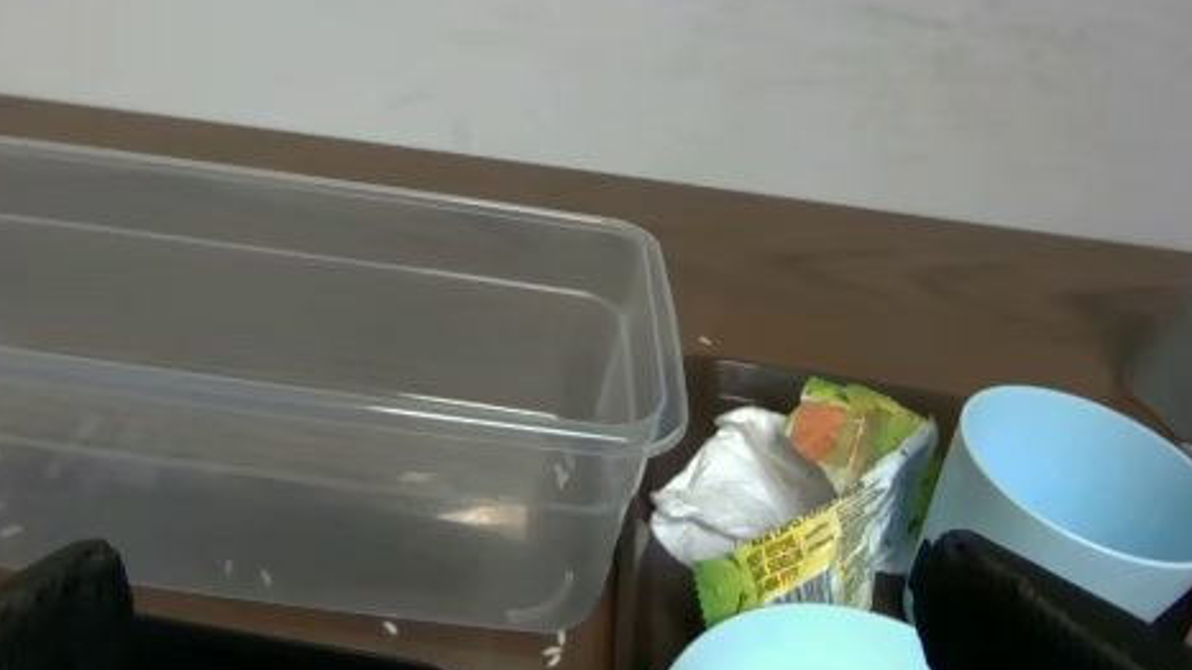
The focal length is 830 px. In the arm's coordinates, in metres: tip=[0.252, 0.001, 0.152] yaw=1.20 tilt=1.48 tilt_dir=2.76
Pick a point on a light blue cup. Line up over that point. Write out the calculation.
Light blue cup: pixel (1070, 494)
Spot straight below the gripper: below the picture
Error right in the picture: about 0.202 m
Error up in the picture: about 0.141 m
Picture right, in the arm's axes = (cos(yaw), sin(yaw)) = (cos(1.20), sin(1.20)) = (0.362, 0.932)
Picture up, in the arm's axes = (-sin(yaw), cos(yaw)) = (-0.932, 0.362)
Move = error right * picture right + error up * picture up = 0.202 * (0.362, 0.932) + 0.141 * (-0.932, 0.362) = (-0.058, 0.239) m
Target = tip + move = (0.252, 0.001) + (-0.058, 0.239) = (0.194, 0.240) m
Distance to move = sqrt((-0.058)^2 + 0.239^2) = 0.246 m
Lined up before moving (within 0.02 m)? 0.246 >= 0.02, so no
